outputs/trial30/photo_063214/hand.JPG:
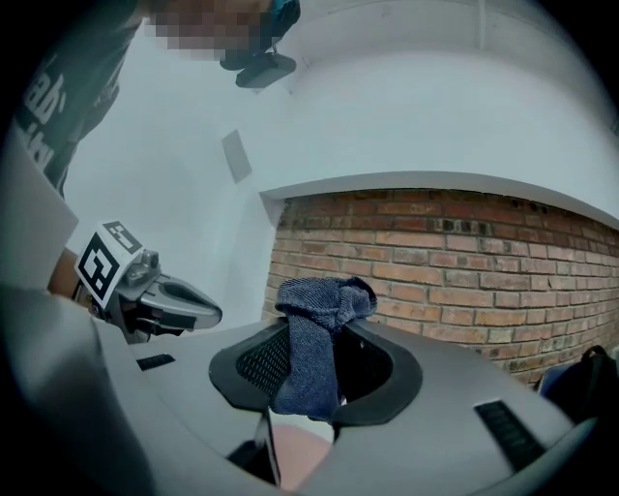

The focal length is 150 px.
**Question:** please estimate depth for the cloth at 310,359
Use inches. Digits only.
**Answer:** 3.3

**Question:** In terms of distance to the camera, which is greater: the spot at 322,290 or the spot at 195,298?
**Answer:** spot at 195,298

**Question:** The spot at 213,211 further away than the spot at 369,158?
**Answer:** yes

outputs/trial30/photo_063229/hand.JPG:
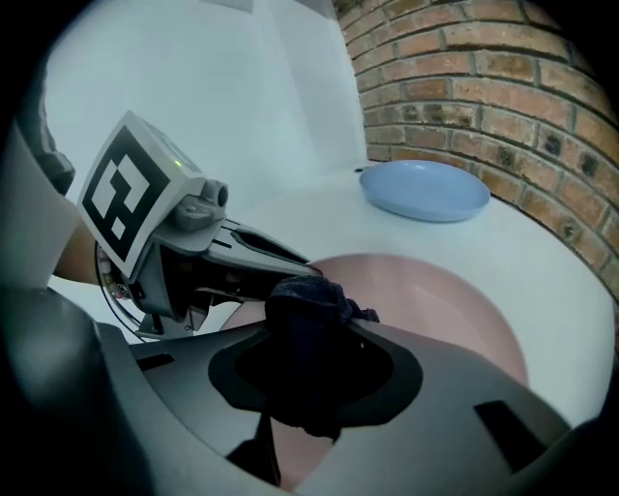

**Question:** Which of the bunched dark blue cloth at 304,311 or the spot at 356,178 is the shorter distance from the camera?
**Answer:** bunched dark blue cloth at 304,311

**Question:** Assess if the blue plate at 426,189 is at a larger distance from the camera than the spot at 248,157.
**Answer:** no

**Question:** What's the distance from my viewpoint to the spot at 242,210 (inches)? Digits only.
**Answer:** 17.4

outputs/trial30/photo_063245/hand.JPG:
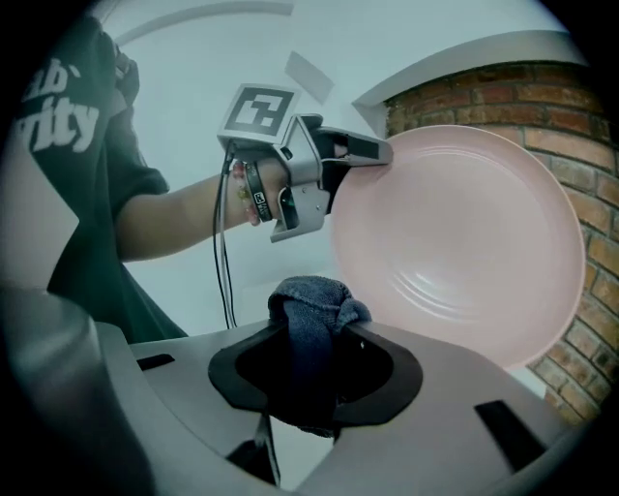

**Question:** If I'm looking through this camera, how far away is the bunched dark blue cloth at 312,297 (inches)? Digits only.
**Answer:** 3.7

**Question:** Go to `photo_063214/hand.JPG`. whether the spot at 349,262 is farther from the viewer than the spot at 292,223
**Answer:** no

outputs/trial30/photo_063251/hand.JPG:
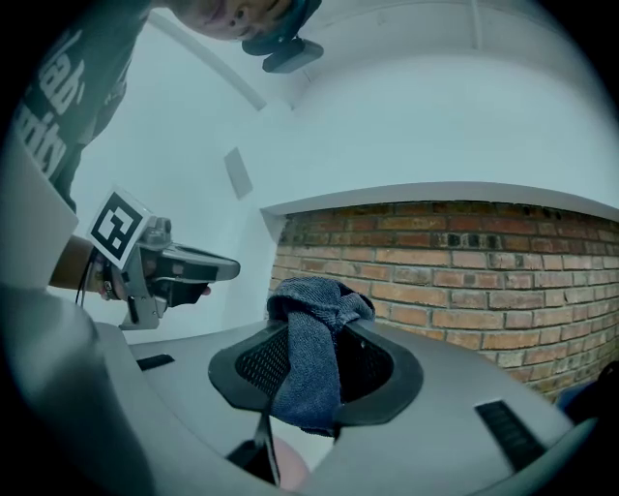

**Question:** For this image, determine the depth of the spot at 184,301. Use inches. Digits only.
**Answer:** 5.9

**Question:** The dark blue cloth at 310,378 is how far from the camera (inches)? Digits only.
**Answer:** 3.0

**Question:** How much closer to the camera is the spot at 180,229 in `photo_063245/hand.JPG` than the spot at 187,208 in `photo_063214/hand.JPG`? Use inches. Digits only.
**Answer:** 14.6

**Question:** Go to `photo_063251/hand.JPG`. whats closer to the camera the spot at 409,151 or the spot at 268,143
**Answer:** spot at 409,151

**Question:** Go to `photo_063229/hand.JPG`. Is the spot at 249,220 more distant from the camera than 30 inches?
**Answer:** no

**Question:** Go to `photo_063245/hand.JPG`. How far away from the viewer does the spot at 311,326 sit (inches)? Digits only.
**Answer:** 3.5

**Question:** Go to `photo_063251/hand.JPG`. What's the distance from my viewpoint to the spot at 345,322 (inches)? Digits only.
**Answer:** 3.5

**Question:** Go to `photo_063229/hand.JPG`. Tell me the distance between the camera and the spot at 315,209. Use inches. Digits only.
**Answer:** 11.9

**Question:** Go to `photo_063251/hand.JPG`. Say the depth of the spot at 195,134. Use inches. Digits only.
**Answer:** 19.5

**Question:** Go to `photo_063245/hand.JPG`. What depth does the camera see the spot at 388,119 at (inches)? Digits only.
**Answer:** 17.4

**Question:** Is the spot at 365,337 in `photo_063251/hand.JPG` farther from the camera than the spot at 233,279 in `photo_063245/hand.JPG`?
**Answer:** no

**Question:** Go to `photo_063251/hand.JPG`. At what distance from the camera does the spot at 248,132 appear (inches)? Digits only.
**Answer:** 24.2

